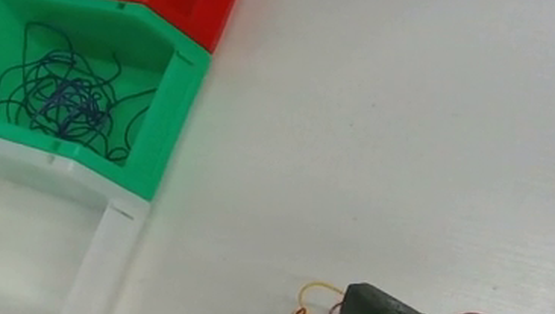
Estimate how far the spot at (316, 103) lies from the spot at (258, 299) in the physical scene.
(A) 6 inches
(B) 11 inches
Answer: (A)
Give the depth of the spot at (316, 103) relative to the camera.
(A) 10 inches
(B) 5 inches
(C) 38 inches
(D) 20 inches
Answer: (D)
Which sits further from the lens, the spot at (513, 285) or the spot at (87, 35)?
(A) the spot at (513, 285)
(B) the spot at (87, 35)
Answer: (B)
